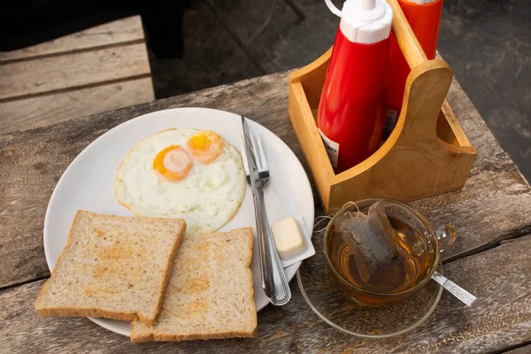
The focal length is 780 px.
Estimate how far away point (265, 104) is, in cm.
89.9
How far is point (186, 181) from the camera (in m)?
0.814
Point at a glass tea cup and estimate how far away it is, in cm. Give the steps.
Pixel: (411, 244)
Edge pixels: (328, 267), (454, 239)
Apparent size = √((454 − 328)² + (267 − 239)²) = 129 px
True size ≈ 11.8 cm
Distance = focal length × true size / apparent size = 780 × 11.8 / 129 = 71.3 cm
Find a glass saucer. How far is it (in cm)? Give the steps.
Pixel: (353, 311)
Edge pixels: (298, 283), (424, 319)
Apparent size = √((424 − 298)² + (319 − 283)²) = 131 px
True size ≈ 12.0 cm
Distance = focal length × true size / apparent size = 780 × 12.0 / 131 = 71.5 cm
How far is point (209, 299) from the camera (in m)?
0.710
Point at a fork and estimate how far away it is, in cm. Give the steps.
Pixel: (263, 223)
Edge pixels: (250, 133), (280, 304)
Apparent size = √((280 − 250)² + (304 − 133)²) = 174 px
True size ≈ 16.5 cm
Distance = focal length × true size / apparent size = 780 × 16.5 / 174 = 74.0 cm
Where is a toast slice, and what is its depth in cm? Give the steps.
Pixel: (112, 267)
Edge pixels: (34, 306), (185, 228)
Apparent size = √((185 − 34)² + (306 − 228)²) = 170 px
True size ≈ 15.8 cm
Distance = focal length × true size / apparent size = 780 × 15.8 / 170 = 72.5 cm
